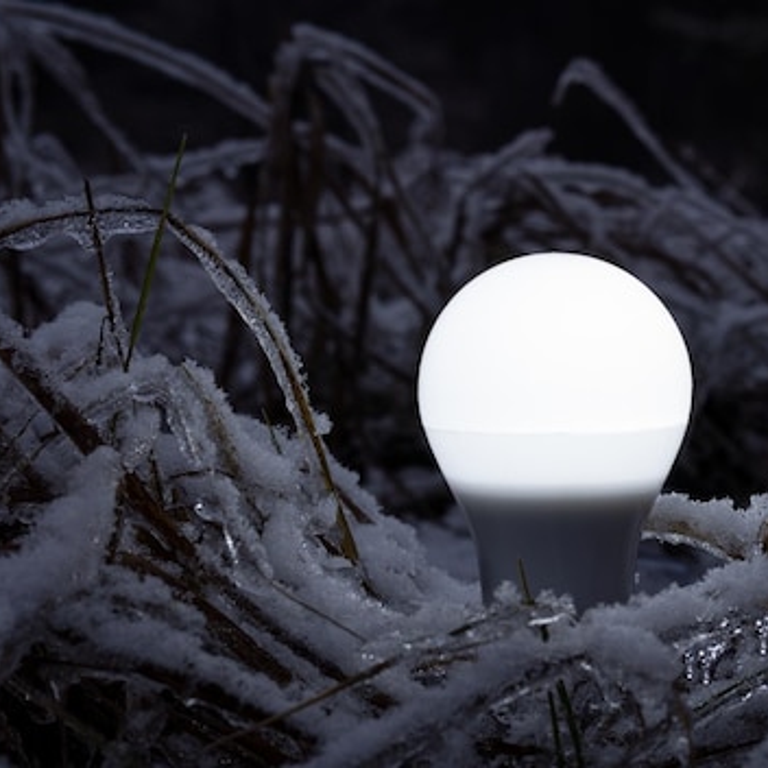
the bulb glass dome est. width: 2.4in
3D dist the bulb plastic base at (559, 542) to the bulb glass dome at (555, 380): 1.6in
